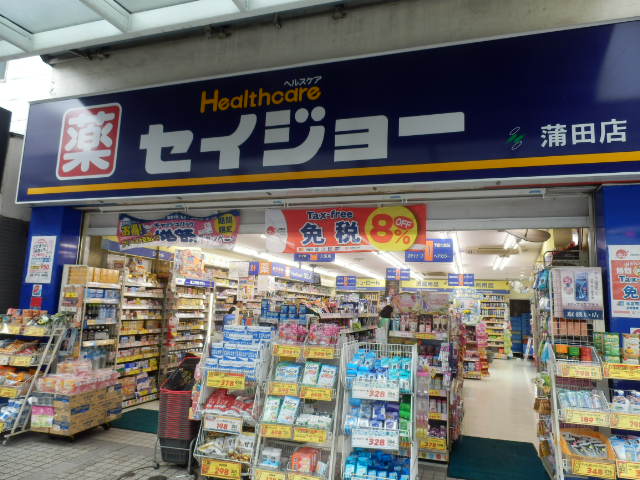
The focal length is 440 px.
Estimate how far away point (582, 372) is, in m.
3.153
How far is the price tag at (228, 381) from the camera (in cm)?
331.3
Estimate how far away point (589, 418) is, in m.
3.018
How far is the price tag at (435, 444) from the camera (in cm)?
424.6
